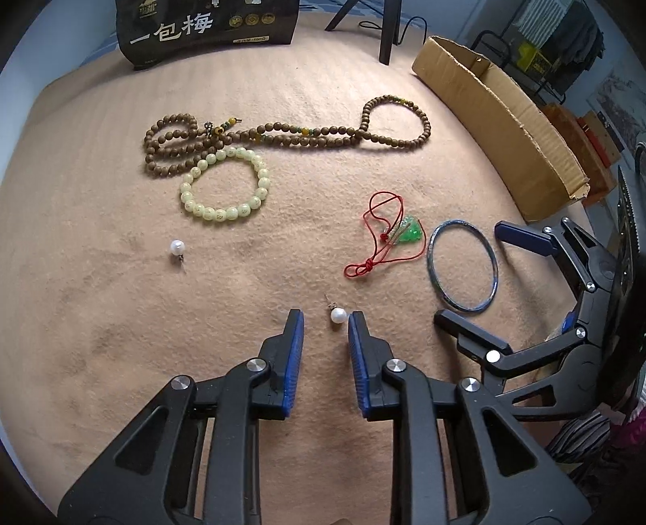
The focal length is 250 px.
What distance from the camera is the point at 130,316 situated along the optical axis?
109mm

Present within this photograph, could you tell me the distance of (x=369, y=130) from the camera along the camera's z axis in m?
0.190

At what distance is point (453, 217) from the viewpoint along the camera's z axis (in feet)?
0.567

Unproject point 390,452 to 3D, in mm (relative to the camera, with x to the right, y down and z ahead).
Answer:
(40, 119, 111)

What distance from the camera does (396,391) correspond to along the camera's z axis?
6.8cm

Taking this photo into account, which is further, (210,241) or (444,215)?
(444,215)

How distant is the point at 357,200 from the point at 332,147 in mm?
49

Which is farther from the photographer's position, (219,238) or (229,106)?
(229,106)

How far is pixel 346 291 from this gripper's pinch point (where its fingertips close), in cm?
2.1

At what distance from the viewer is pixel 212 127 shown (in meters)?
0.165

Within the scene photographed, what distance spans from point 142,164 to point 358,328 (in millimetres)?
186

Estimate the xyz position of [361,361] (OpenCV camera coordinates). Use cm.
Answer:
(1.3, 3.8, 8.2)

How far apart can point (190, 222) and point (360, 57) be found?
29.5 centimetres

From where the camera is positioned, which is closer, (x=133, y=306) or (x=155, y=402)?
(x=155, y=402)

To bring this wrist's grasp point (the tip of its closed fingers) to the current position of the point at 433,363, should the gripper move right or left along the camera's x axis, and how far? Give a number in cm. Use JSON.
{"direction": "right", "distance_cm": 6.8}

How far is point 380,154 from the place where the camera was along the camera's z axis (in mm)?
180

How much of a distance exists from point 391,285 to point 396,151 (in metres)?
0.111

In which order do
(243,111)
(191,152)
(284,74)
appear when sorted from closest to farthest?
1. (191,152)
2. (243,111)
3. (284,74)

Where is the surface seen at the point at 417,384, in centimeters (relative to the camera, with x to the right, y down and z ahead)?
(2.9, 4.0, 6.6)

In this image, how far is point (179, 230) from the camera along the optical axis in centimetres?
13.3

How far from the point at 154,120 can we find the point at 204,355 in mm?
197

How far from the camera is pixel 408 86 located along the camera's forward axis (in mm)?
238

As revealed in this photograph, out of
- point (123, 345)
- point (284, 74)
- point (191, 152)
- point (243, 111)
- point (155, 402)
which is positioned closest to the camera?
point (155, 402)

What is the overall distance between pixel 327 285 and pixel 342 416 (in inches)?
2.99

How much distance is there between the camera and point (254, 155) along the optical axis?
15.7 cm

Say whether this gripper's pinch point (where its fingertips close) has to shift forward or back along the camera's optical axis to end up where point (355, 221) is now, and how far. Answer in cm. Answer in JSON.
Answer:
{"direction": "forward", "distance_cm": 2.5}

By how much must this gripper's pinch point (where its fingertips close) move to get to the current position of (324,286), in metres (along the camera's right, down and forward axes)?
(0.000, -0.017, 0.007)
